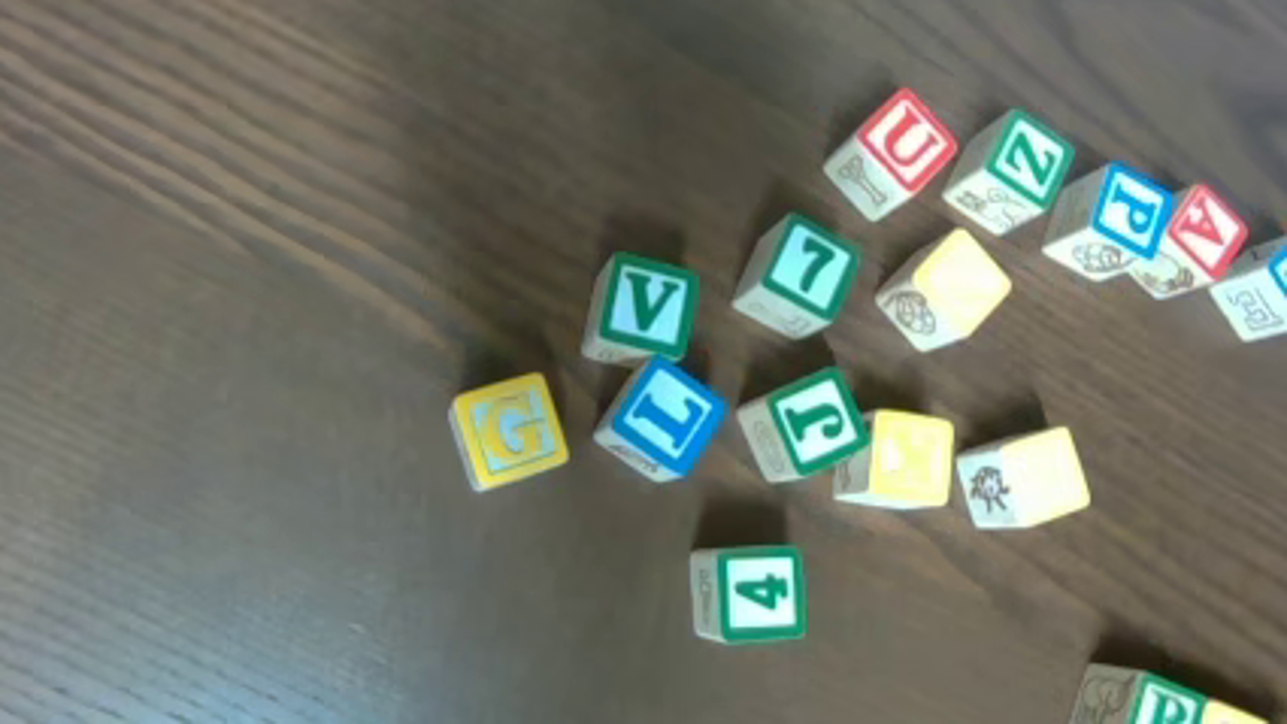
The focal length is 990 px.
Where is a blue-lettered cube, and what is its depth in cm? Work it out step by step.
Location: (658, 428)
Endpoints: (633, 464), (692, 376)
Size in the image = sqrt((692 - 633)^2 + (464 - 376)^2) = 106 px
Actual size ≈ 3.5 cm
Depth = focal length * actual size / size in the image = 990 * 3.5 / 106 = 32.7 cm
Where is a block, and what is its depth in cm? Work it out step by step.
Location: (900, 149)
Endpoints: (862, 128), (922, 188)
Size in the image = sqrt((922 - 862)^2 + (188 - 128)^2) = 85 px
Actual size ≈ 3.0 cm
Depth = focal length * actual size / size in the image = 990 * 3.0 / 85 = 34.9 cm
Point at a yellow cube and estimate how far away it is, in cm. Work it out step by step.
Location: (510, 440)
Endpoints: (458, 448), (555, 415)
Size in the image = sqrt((555 - 458)^2 + (448 - 415)^2) = 102 px
Actual size ≈ 3.2 cm
Depth = focal length * actual size / size in the image = 990 * 3.2 / 102 = 31.1 cm
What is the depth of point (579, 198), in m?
0.355
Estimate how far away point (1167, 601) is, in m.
0.395
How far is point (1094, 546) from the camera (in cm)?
38.9
